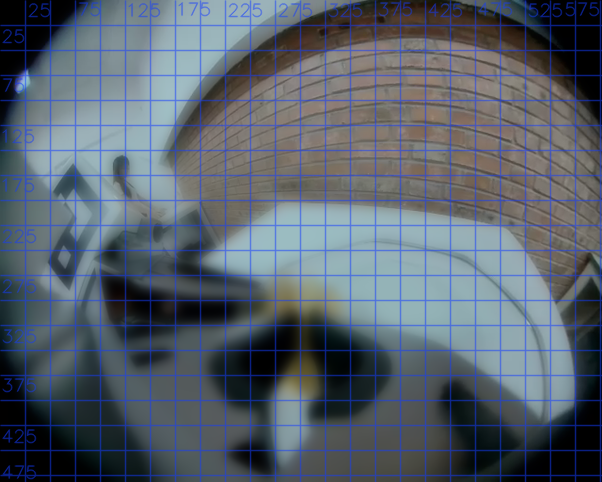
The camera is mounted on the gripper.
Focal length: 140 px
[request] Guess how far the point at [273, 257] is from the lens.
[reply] 30.3 centimetres
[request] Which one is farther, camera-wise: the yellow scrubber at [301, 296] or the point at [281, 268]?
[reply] the point at [281, 268]
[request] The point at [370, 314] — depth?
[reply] 16.8 centimetres
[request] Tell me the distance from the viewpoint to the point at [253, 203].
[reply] 91.2 centimetres
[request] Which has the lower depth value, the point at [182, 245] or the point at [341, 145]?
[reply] the point at [341, 145]
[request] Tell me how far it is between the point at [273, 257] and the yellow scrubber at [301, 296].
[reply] 19.6 centimetres
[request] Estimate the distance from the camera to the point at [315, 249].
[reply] 30.0 centimetres
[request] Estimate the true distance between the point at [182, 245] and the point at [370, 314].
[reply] 286.7 centimetres
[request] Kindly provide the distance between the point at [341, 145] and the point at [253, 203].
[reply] 66.9 centimetres
